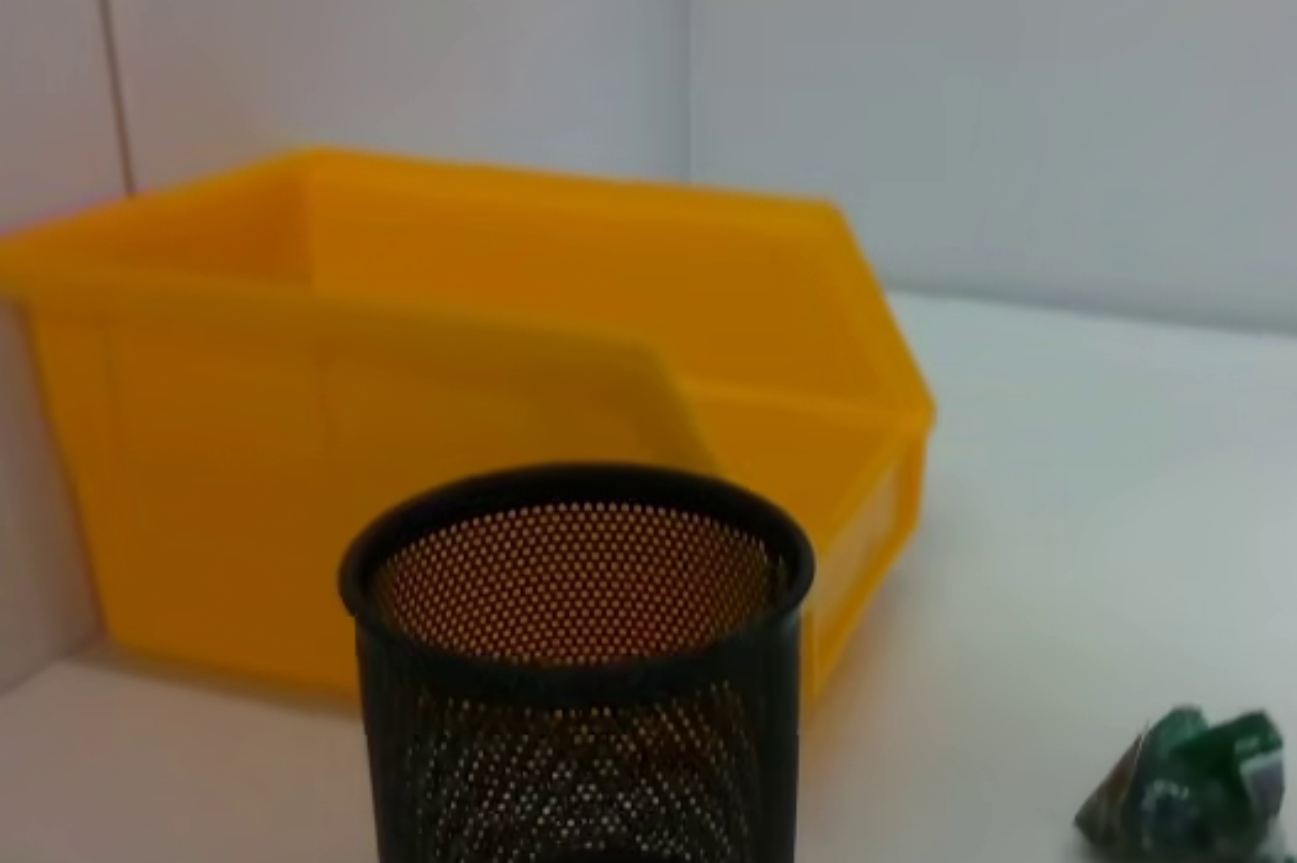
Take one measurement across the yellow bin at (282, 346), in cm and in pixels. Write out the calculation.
Actual span ≈ 23.9 cm
Edge pixels: (55, 422), (930, 422)
Span in pixels = 930 - 55 = 875 px
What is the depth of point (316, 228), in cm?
48.6
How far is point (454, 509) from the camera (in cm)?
29.2
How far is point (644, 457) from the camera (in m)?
0.34
